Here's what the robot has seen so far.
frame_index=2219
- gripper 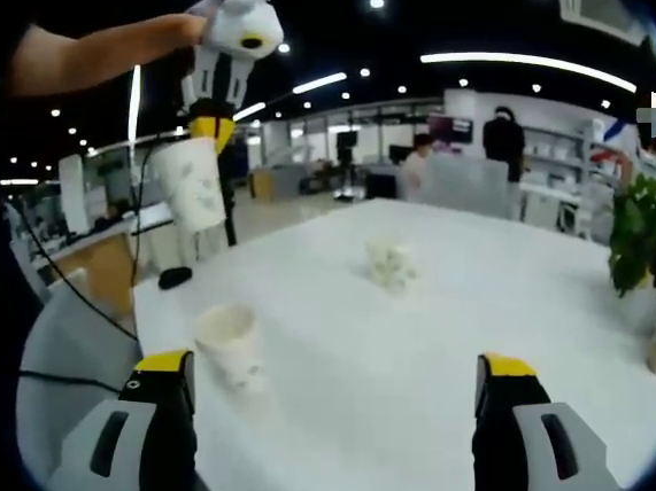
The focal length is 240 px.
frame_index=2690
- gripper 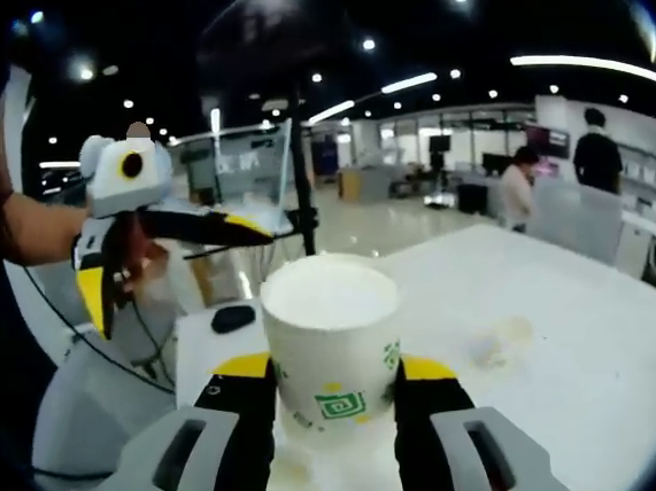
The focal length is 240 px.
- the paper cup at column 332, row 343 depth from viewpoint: 0.07 m
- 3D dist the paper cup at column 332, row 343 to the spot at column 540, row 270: 0.76 m
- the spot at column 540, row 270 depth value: 0.51 m
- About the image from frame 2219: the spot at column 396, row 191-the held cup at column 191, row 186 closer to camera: the held cup at column 191, row 186
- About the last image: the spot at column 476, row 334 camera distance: 0.36 m
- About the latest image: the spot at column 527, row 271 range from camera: 0.52 m
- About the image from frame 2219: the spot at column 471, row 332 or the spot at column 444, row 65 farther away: the spot at column 444, row 65
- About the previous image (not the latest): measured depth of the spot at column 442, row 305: 0.39 m
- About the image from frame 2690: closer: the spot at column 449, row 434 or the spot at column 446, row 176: the spot at column 449, row 434
